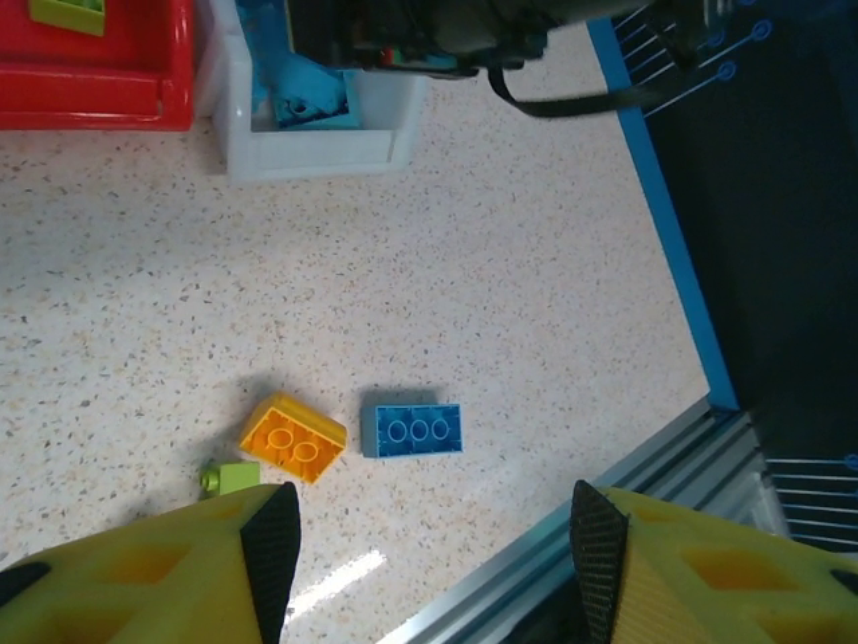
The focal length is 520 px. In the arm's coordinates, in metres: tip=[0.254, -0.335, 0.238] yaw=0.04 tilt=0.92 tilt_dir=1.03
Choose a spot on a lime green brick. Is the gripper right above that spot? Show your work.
Lime green brick: at (231, 476)
Going straight down, the gripper lands at: (185, 475)
Offset right in the picture ≈ 0.015 m
Offset up in the picture ≈ 0.000 m
Picture right, in the arm's axes = (cos(yaw), sin(yaw)) = (cos(0.04), sin(0.04)) = (0.999, 0.040)
Picture up, in the arm's axes = (-sin(yaw), cos(yaw)) = (-0.040, 0.999)
Move = offset right × picture right + offset up × picture up = 0.015 × (0.999, 0.040) + 0.000 × (-0.040, 0.999) = (0.015, 0.001) m
Target = tip + move = (0.254, -0.335) + (0.015, 0.001) = (0.269, -0.334) m
Distance to move = √(0.015² + 0.001²) = 0.015 m
Lined up (within 0.02 m)? 0.015 < 0.02, so yes
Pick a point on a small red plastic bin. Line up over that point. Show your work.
Small red plastic bin: at (126, 79)
Going straight down, the gripper lands at: (185, 475)
Offset right in the picture ≈ -0.058 m
Offset up in the picture ≈ 0.183 m
Picture right, in the arm's axes = (cos(yaw), sin(yaw)) = (cos(0.04), sin(0.04)) = (0.999, 0.040)
Picture up, in the arm's axes = (-sin(yaw), cos(yaw)) = (-0.040, 0.999)
Move = offset right × picture right + offset up × picture up = -0.058 × (0.999, 0.040) + 0.183 × (-0.040, 0.999) = (-0.065, 0.180) m
Target = tip + move = (0.254, -0.335) + (-0.065, 0.180) = (0.189, -0.155) m
Distance to move = √((-0.065)² + 0.180²) = 0.191 m
Lined up already (within 0.02 m)? 0.191 ≥ 0.02, so no
